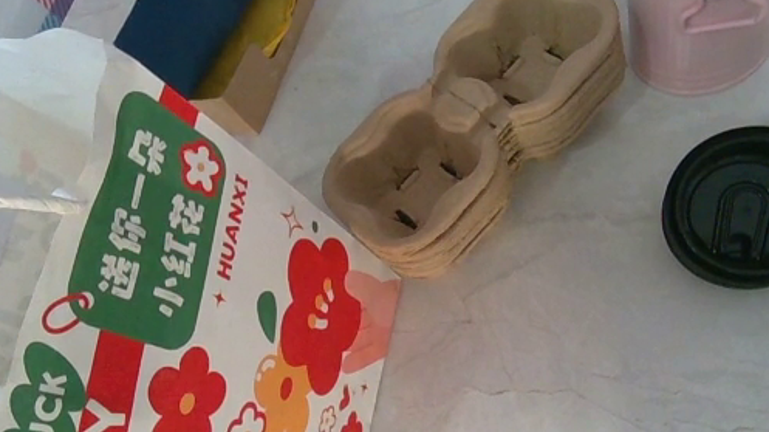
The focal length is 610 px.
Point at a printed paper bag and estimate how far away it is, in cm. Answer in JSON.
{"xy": [206, 330], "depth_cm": 26.1}
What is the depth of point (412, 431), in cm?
41.0
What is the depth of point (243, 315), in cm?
28.4
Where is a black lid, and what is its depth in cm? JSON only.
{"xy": [757, 198], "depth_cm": 35.1}
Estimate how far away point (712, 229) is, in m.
0.35
